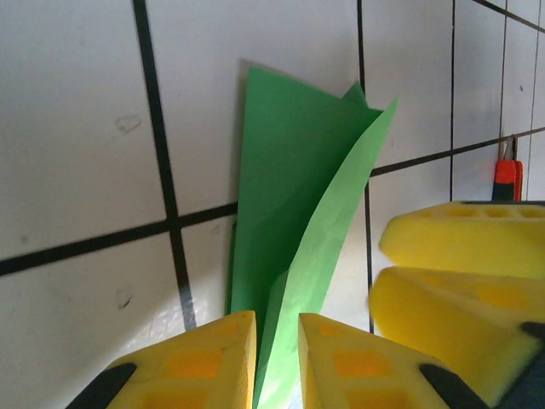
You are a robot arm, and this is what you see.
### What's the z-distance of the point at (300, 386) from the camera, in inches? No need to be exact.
6

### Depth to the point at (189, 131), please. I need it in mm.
102

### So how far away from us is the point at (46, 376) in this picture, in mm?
84

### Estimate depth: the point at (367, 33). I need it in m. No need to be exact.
0.15

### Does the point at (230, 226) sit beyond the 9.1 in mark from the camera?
no

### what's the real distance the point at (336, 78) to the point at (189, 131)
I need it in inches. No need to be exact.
3

